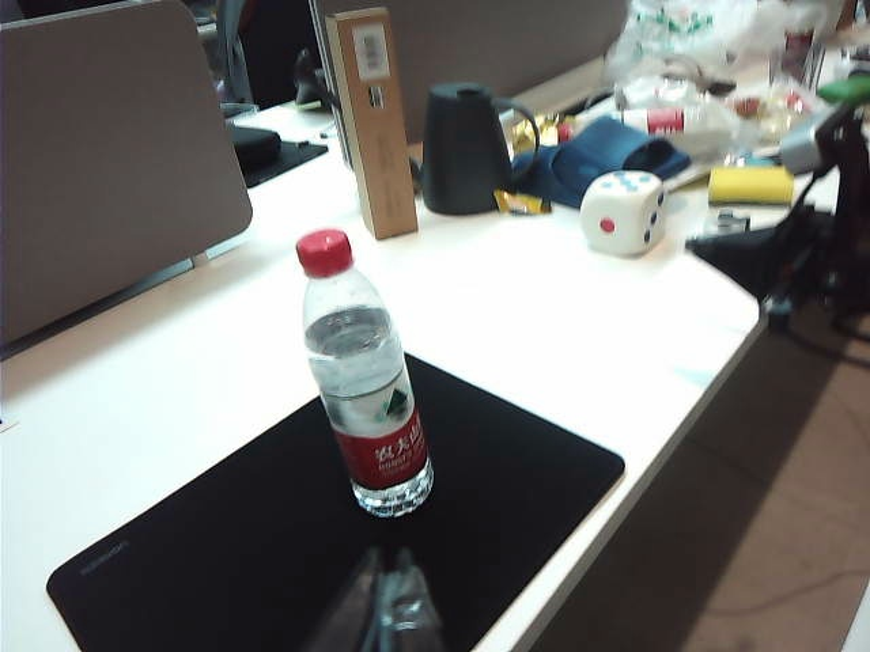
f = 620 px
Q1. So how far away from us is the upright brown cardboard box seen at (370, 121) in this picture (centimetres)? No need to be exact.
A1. about 81 centimetres

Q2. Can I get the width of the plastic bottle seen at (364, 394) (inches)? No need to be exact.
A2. about 2 inches

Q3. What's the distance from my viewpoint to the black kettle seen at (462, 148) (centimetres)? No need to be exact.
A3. about 89 centimetres

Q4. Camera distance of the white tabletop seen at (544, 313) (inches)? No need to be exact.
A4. about 27 inches

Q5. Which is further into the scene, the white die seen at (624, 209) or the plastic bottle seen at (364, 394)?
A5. the white die

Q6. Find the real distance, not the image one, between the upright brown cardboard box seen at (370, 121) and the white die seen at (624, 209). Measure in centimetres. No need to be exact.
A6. about 35 centimetres

